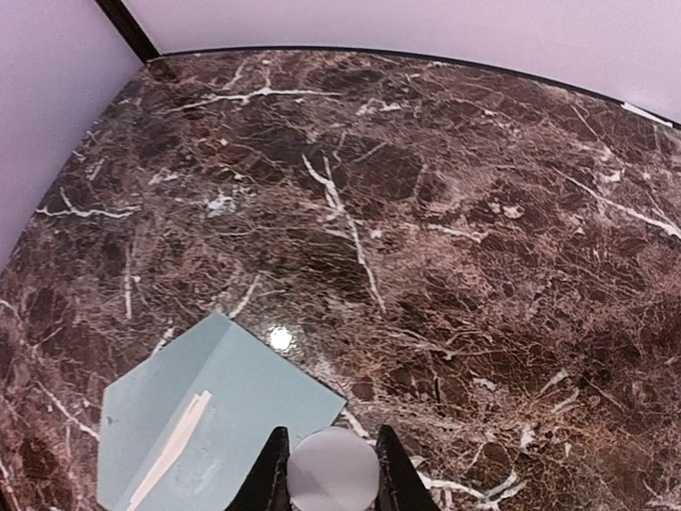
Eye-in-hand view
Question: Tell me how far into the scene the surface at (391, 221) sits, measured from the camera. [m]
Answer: Estimated at 0.281 m.

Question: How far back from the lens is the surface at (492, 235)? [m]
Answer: Maybe 0.254 m.

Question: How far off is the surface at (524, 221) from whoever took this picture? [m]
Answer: Around 0.251 m.

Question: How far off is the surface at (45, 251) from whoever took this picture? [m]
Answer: About 0.408 m.

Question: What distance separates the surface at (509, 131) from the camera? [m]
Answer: 0.288 m from the camera.

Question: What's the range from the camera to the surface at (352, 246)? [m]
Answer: Close to 0.281 m.

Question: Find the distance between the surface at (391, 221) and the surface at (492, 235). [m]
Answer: My estimate is 0.079 m.

